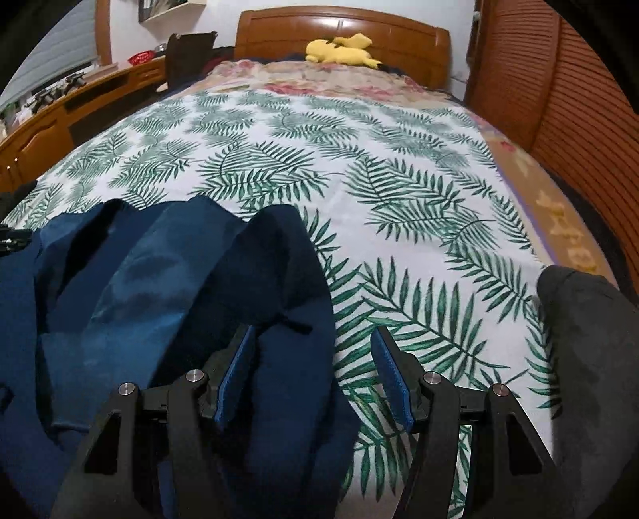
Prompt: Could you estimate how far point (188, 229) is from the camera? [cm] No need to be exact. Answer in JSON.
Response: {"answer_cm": 17}

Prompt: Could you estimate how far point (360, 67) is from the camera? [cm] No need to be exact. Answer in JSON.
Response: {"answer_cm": 102}

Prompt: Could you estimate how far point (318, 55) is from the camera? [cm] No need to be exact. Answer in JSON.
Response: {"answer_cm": 105}

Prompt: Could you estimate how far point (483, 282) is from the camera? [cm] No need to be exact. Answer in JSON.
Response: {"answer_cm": 18}

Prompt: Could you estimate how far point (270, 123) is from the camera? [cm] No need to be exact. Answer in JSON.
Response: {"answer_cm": 42}

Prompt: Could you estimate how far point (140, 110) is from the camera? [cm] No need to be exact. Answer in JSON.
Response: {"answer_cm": 67}

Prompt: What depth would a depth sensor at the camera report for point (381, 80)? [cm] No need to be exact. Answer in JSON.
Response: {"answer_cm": 96}

